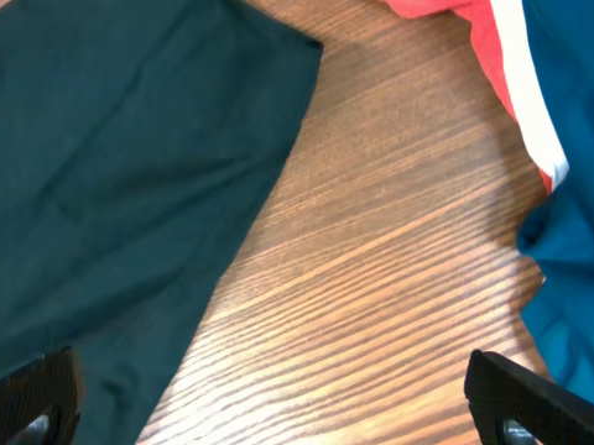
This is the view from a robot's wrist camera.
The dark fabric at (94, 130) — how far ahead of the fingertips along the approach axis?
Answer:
About 8.5 inches, forward only.
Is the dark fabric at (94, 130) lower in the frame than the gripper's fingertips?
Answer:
No.
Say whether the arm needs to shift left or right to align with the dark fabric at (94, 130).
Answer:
Should be left.
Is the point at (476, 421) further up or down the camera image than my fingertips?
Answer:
The point at (476, 421) is further down in the camera image.
